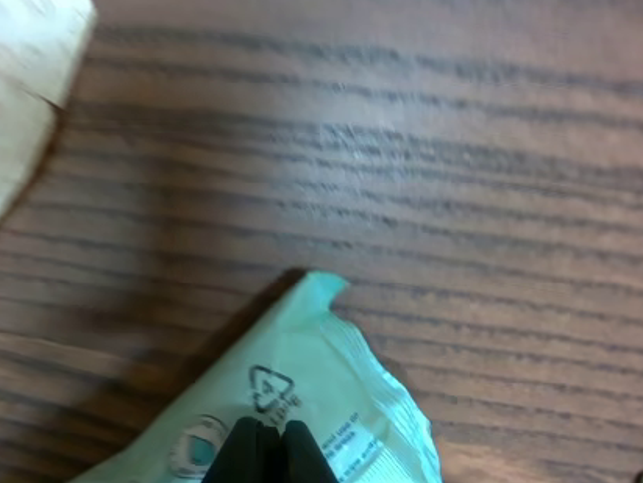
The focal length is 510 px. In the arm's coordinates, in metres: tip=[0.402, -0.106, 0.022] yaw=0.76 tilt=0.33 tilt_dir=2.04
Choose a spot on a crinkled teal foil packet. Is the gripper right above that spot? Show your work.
Crinkled teal foil packet: at (298, 372)
Going straight down, the gripper lands at: (257, 387)
Error right in the picture ≈ 0.008 m
Error up in the picture ≈ 0.009 m
Picture right, in the arm's axes = (cos(yaw), sin(yaw)) = (cos(0.76), sin(0.76)) = (0.725, 0.689)
Picture up, in the arm's axes = (-sin(yaw), cos(yaw)) = (-0.689, 0.725)
Move = error right × picture right + error up × picture up = 0.008 × (0.725, 0.689) + 0.009 × (-0.689, 0.725) = (0.000, 0.012) m
Goal = tip + move = (0.402, -0.106) + (0.000, 0.012) = (0.402, -0.094) m
Distance to move = √(0.000² + 0.012²) = 0.012 m
Lined up (within 0.02 m)? 0.012 < 0.02, so yes
